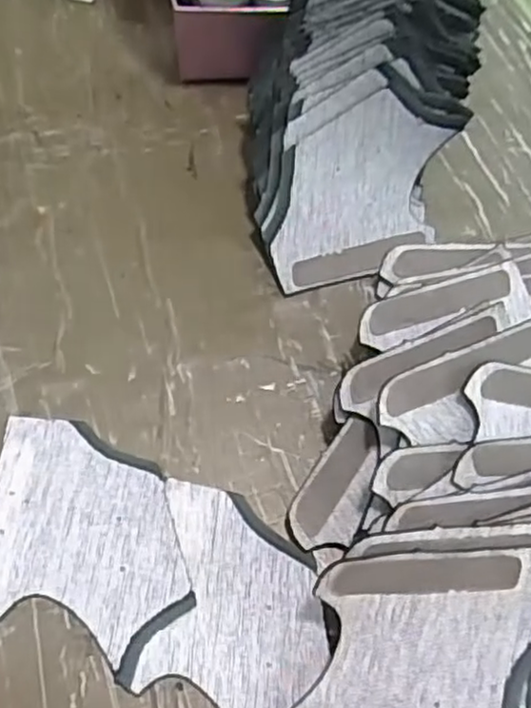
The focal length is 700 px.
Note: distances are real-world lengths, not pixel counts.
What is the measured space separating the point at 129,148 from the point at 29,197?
7.6cm

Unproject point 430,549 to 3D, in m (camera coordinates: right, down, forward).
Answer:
(0.076, 0.090, 0.322)

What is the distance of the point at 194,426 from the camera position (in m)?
0.394

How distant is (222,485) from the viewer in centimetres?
37.8

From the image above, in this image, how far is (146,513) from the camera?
1.192ft

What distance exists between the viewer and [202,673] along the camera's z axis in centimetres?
32.9

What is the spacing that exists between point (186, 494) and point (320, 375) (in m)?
0.105

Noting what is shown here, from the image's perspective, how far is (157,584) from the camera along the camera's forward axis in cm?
34.5

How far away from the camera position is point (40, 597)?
1.119ft

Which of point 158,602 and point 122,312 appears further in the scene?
point 122,312

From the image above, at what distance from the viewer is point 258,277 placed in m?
0.443

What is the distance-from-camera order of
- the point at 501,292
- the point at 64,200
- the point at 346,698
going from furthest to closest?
the point at 64,200 → the point at 501,292 → the point at 346,698

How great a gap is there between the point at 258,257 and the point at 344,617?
227 mm

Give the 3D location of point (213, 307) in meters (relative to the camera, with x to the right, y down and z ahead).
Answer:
(-0.032, -0.028, 0.431)

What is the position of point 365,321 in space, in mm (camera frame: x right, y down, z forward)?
(55, -18, 391)

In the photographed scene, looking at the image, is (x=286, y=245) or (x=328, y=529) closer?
(x=328, y=529)

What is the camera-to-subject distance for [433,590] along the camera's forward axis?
0.324 metres

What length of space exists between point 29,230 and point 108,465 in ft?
0.557

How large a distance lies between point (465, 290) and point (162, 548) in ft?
0.724

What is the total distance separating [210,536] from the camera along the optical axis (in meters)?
0.361

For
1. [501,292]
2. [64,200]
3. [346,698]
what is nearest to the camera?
[346,698]

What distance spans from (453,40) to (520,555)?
0.945ft

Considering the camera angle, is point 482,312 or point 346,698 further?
point 482,312
